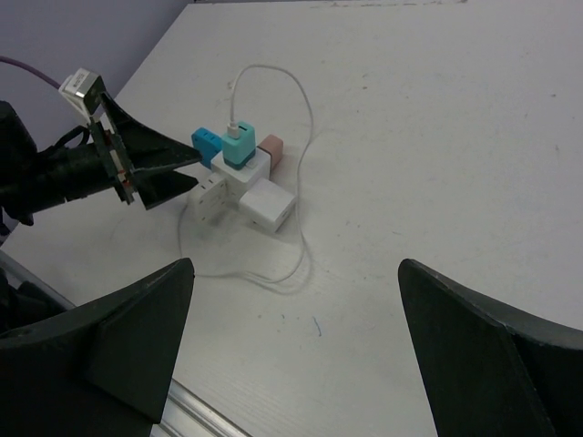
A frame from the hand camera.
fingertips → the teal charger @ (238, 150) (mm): 304
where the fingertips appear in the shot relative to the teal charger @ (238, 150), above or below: below
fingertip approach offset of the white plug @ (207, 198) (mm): 228
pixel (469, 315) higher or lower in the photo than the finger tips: lower
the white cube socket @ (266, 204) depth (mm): 455
